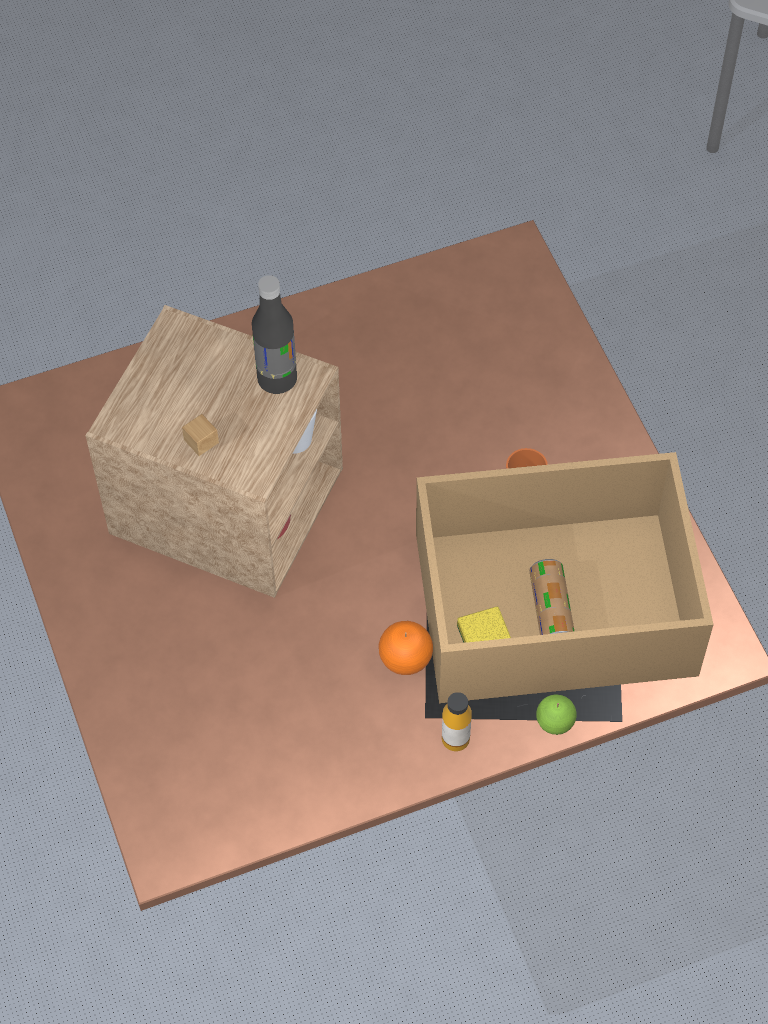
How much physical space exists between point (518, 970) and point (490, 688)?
2.692ft

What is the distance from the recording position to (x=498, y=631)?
3.160m

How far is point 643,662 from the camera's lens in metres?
3.086

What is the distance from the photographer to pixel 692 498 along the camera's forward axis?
4.206m

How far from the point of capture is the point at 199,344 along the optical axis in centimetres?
312.3

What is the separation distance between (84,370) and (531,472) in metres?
0.809

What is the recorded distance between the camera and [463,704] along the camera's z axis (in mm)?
2988

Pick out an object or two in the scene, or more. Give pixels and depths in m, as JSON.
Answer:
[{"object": "bottle", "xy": [456, 722], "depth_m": 3.008}]

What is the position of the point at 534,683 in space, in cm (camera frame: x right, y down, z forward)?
(22.7, 25.9, 310.6)

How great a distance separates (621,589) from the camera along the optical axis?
322.4 cm

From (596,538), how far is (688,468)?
3.353 ft

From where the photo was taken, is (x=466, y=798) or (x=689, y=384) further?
(x=689, y=384)

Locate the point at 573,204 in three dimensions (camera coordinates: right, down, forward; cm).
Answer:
(42.3, -68.7, 460.1)

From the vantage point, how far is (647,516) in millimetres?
3292

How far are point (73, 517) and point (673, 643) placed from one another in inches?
38.53

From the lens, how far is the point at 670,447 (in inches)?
168.10

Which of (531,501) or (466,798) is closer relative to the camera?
(531,501)

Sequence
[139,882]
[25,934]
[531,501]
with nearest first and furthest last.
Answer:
[139,882]
[531,501]
[25,934]
